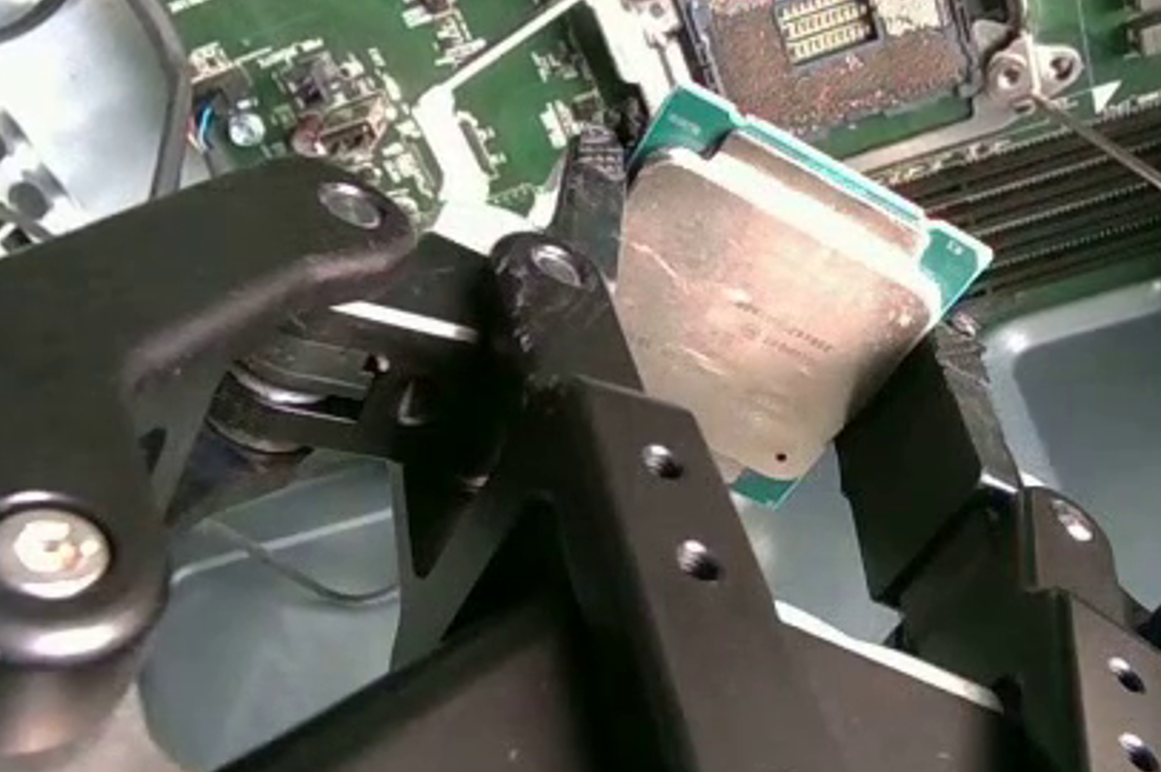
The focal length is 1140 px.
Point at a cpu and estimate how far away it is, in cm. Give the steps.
Pixel: (770, 310)
Opposite edges: (633, 161), (880, 383)
Apparent size = sqrt((880 - 633)^2 + (383 - 161)^2) = 332 px
Real size: about 4.3 cm
Depth = focal length * real size / apparent size = 1140 * 4.3 / 332 = 14.8 cm
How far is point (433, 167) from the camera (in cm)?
27.0
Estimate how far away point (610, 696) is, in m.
0.072
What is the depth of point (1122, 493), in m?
0.242
